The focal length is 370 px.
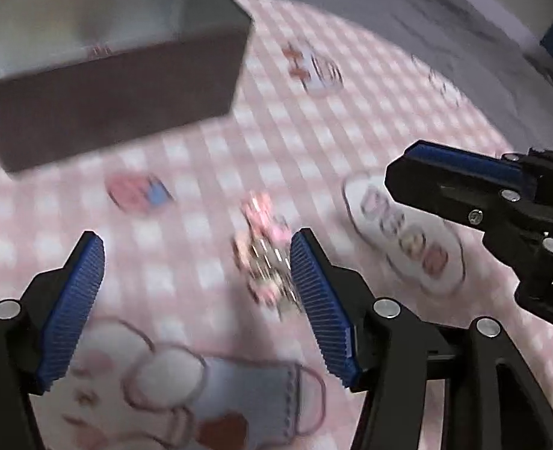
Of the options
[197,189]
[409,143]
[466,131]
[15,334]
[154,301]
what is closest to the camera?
[15,334]

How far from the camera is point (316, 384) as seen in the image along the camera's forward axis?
0.521 feet

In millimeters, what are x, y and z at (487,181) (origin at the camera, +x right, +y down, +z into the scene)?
(75, -11, 115)

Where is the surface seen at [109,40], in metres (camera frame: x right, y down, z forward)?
(-0.113, -0.126, 0.216)

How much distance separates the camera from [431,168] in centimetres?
12.7

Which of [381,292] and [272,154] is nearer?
[381,292]

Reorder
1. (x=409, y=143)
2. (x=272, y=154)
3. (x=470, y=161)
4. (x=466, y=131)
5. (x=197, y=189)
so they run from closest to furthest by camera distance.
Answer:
(x=470, y=161), (x=197, y=189), (x=272, y=154), (x=409, y=143), (x=466, y=131)

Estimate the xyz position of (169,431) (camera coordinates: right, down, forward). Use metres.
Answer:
(-0.037, 0.086, 0.131)

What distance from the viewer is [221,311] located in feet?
0.535

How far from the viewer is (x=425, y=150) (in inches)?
5.51

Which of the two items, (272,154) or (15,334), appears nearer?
(15,334)

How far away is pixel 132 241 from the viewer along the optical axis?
0.543 ft

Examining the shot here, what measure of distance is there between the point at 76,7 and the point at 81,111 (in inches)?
3.67

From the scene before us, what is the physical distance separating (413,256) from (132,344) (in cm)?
15.6

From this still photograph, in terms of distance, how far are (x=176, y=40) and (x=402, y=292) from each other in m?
0.172

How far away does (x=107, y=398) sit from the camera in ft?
0.423

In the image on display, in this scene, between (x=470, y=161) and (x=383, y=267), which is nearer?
(x=470, y=161)

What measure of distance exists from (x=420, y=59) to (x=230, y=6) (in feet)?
2.349

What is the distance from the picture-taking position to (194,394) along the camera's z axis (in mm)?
142

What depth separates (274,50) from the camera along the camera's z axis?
10.65 inches

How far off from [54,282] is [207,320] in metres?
0.084

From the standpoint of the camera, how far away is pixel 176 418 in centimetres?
13.5

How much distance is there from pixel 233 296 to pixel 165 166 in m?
0.078
